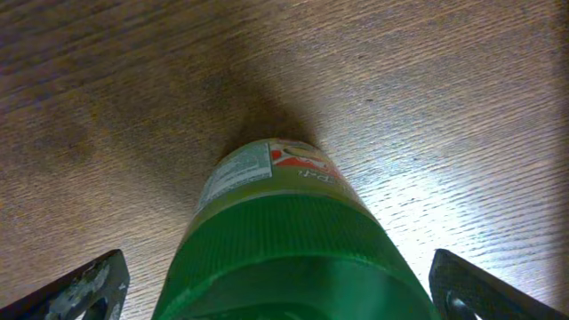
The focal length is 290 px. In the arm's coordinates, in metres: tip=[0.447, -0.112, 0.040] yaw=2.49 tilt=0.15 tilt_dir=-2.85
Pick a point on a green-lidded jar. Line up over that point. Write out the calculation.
Green-lidded jar: pixel (287, 254)
Going straight down, the gripper lands at: (273, 202)
Offset right in the picture ≈ -0.002 m
Offset up in the picture ≈ 0.029 m (as if seen from straight overhead; perspective puts the point's pixel below the landing spot)
Picture right, in the arm's axes = (cos(yaw), sin(yaw)) = (cos(2.49), sin(2.49)) = (-0.795, 0.606)
Picture up, in the arm's axes = (-sin(yaw), cos(yaw)) = (-0.606, -0.795)
Move = offset right · picture right + offset up · picture up = -0.002 · (-0.795, 0.606) + 0.029 · (-0.606, -0.795) = (-0.016, -0.024) m
New position = tip + move = (0.447, -0.112) + (-0.016, -0.024) = (0.431, -0.136) m
Distance to move = √((-0.016)² + (-0.024)²) = 0.029 m
Lined up before the move (within 0.02 m)? 0.029 ≥ 0.02, so no
